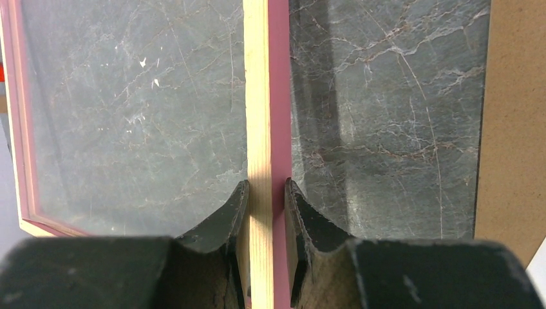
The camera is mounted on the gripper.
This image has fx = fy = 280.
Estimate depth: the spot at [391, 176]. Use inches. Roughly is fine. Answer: 6 inches.
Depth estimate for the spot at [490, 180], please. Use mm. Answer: 128 millimeters.
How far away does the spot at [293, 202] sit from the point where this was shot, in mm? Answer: 108 millimeters.
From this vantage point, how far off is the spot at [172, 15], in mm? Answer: 222 millimeters.
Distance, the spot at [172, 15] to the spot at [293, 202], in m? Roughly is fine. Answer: 0.19 meters.
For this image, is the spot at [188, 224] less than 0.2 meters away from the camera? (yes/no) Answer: No.
